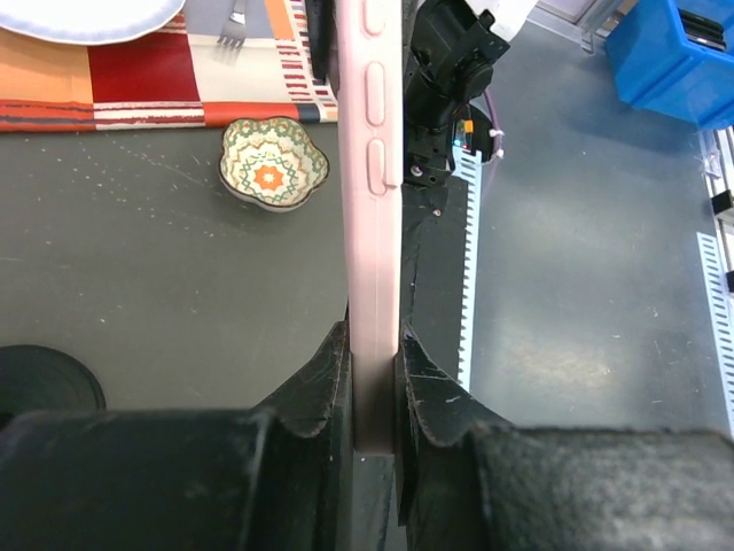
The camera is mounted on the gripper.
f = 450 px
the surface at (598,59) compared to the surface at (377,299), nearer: the surface at (377,299)
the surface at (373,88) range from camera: 8.6 cm
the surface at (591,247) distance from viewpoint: 54.2 cm
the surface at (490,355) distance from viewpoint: 44.5 cm
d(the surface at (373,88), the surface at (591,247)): 52.8 cm
